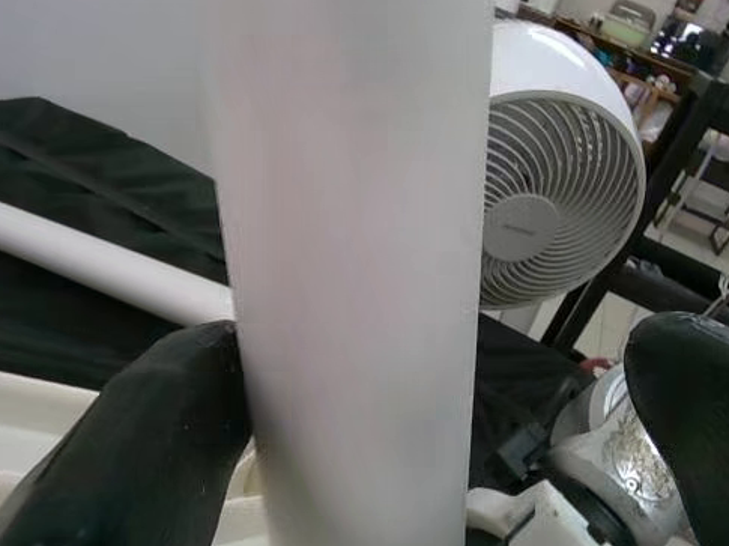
Input: Could you tell me how far apart point (444,364) and point (337,370) really are?
Output: 1.6 cm
Input: Need to know how much deeper point (552,122) is than point (444,364).
Output: 37.6 cm
Input: I'd like the distance from the camera to point (585,451).
Output: 25.1 cm
Input: depth of point (256,348)
Output: 8.5 cm
